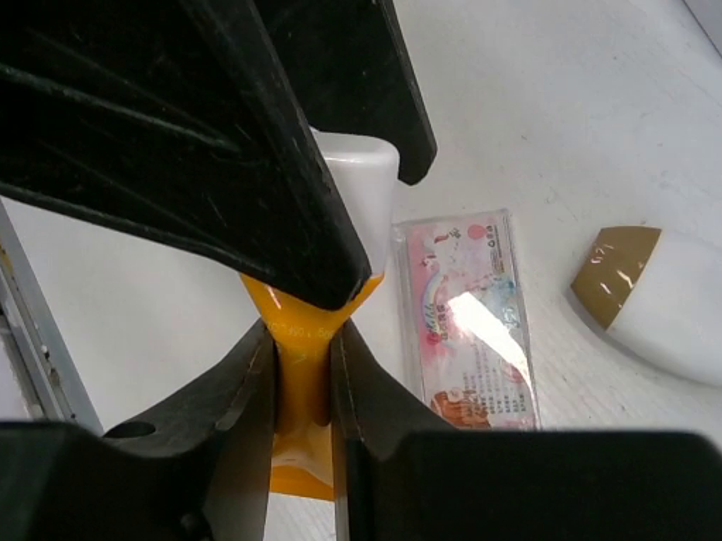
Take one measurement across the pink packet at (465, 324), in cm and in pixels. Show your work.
Real size ≈ 5.7 cm
Edges: (410, 332), (524, 317)
Size in pixels = √((524 - 410)² + (332 - 317)²) = 115 px
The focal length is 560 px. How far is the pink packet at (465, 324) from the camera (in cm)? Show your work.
Distance = focal length · real size / size in pixels = 560 · 5.7 / 115 = 27.8 cm
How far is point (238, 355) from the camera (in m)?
0.11
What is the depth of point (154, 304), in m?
0.34
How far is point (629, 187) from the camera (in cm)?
28.9
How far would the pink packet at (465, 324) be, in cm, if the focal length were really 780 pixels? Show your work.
Distance = focal length · real size / size in pixels = 780 · 5.7 / 115 = 38.7 cm
